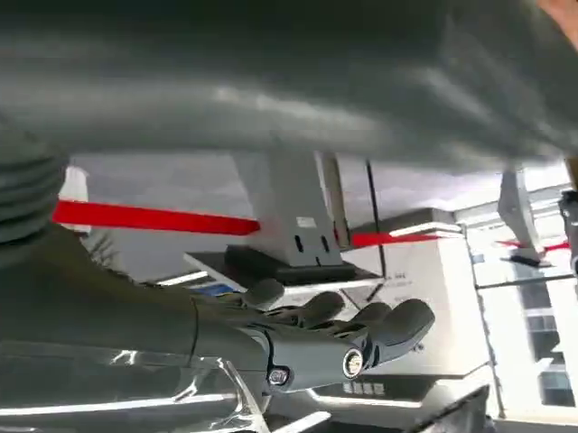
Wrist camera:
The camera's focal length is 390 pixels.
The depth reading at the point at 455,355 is 4.50 meters.
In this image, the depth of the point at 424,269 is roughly 4.91 meters.
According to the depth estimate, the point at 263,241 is 1.03 meters from the camera.
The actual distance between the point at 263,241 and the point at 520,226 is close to 2.66 meters.
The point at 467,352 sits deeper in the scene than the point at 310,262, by 3.66 meters.
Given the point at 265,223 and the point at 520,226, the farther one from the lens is the point at 520,226.
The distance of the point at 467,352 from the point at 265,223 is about 4.58 meters.
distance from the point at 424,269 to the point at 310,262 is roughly 4.29 meters
